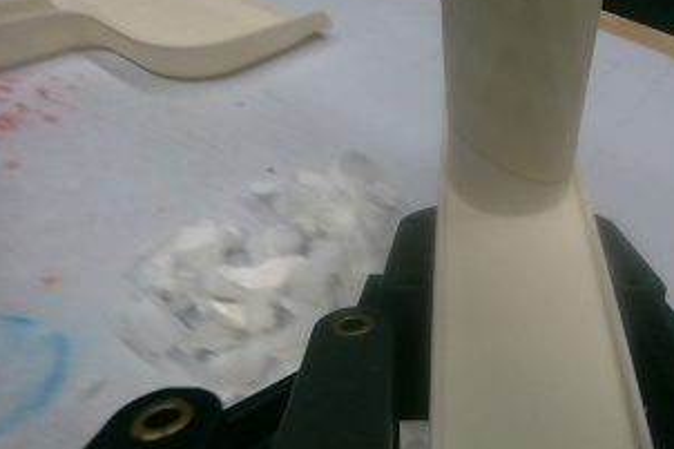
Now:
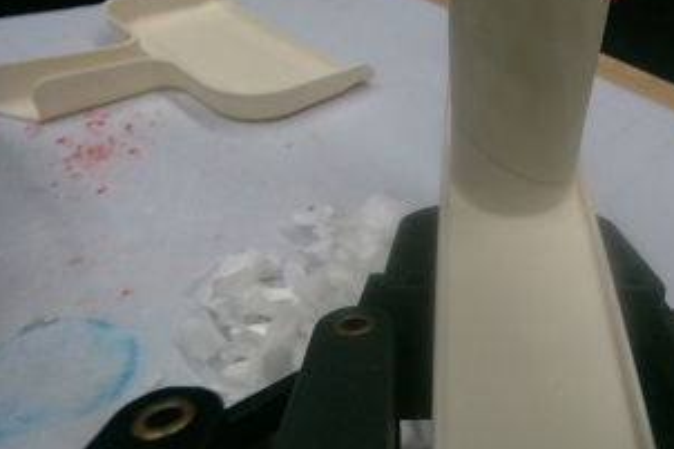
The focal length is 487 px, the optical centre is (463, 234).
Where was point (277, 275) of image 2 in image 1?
[239, 247]
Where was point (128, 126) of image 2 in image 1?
[42, 91]
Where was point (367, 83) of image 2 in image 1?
[323, 34]
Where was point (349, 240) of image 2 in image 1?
[320, 207]
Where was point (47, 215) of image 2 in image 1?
out of view
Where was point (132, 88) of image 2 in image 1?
[43, 46]
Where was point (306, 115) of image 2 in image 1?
[257, 70]
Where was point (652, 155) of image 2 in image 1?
[641, 96]
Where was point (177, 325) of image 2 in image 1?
[118, 314]
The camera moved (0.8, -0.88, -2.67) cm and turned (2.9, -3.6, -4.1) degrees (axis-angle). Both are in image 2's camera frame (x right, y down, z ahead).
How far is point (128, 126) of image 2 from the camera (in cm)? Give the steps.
Same point in image 1: (42, 91)
Lens distortion: small
With the camera's turn undone = (42, 91) rotated by (-2.9, 3.6, 4.1) degrees = (108, 97)
Shift in y = 97 − 126 = -29 px
Pixels from centre = 97 − 234 = -137 px
Depth = (focal length × move down − pixels from centre × move ahead) ÷ shift = (487 × (-0.88) − (-137) × (-2.67)) ÷ (-29) = (-428.56 − 365.79) ÷ (-29) = -794.35 ÷ (-29) = 27.4 cm
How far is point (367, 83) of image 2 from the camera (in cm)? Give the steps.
Same point in image 1: (323, 34)
Lens distortion: small
With the camera's turn undone = (323, 34) rotated by (-2.9, 3.6, 4.1) degrees = (371, 57)
Shift in y = 57 − 83 = -26 px
Pixels from centre = 57 − 234 = -177 px
Depth = (focal length × move down − pixels from centre × move ahead) ÷ shift = (487 × (-0.88) − (-177) × (-2.67)) ÷ (-26) = (-428.56 − 472.59) ÷ (-26) = -901.15 ÷ (-26) = 34.7 cm
